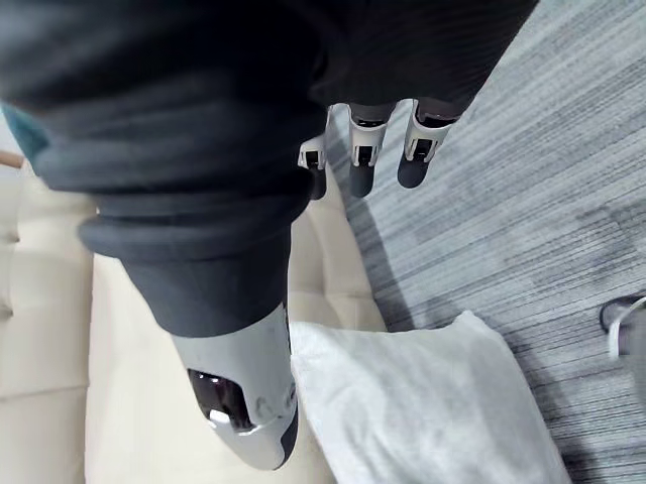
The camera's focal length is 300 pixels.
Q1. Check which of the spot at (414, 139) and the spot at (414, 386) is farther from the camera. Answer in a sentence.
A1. Checking the spot at (414, 139) against the spot at (414, 386), the farther from the camera turns out to be the spot at (414, 386).

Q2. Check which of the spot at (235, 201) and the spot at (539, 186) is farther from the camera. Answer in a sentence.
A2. Checking the spot at (235, 201) against the spot at (539, 186), the farther from the camera turns out to be the spot at (539, 186).

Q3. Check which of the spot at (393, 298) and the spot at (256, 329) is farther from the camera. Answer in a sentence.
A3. Checking the spot at (393, 298) against the spot at (256, 329), the farther from the camera turns out to be the spot at (393, 298).

